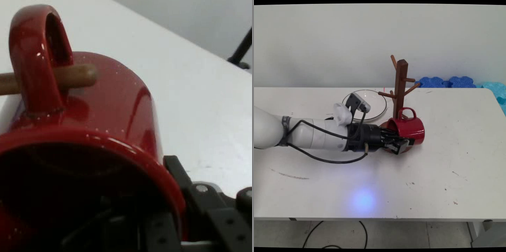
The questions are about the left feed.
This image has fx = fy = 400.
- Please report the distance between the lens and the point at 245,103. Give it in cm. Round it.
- 54 centimetres
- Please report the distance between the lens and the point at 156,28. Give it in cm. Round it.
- 59 centimetres
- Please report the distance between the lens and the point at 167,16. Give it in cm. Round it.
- 96 centimetres
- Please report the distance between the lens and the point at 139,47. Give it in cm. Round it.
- 53 centimetres
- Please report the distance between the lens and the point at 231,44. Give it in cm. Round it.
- 96 centimetres
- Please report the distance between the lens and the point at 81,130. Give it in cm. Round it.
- 13 centimetres
